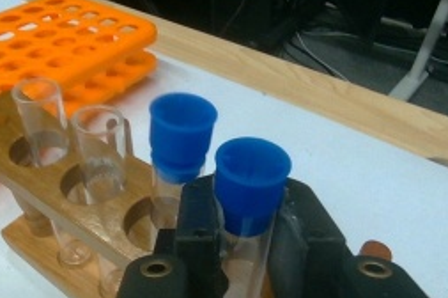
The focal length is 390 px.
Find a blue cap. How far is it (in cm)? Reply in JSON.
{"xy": [254, 162], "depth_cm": 7.3}
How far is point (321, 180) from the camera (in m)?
0.253
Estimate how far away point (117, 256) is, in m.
0.114
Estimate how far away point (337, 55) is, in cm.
167.6
